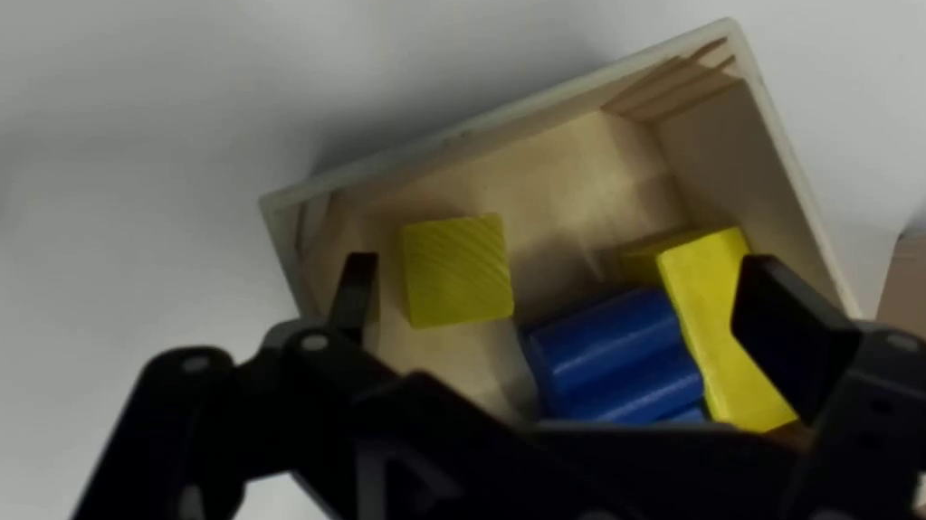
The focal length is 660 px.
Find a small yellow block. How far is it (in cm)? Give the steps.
Location: (458, 288)
Opposite edges: (449, 219), (462, 322)
Size in pixels = sqrt((462 - 449)^2 + (322 - 219)^2) = 104 px
Actual size ≈ 3.0 cm
Distance = focal length * actual size / size in pixels = 660 * 3.0 / 104 = 19.0 cm
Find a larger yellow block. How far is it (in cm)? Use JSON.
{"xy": [688, 263], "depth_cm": 19.6}
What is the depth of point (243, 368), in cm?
11.5
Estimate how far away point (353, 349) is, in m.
0.114
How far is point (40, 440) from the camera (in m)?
0.209
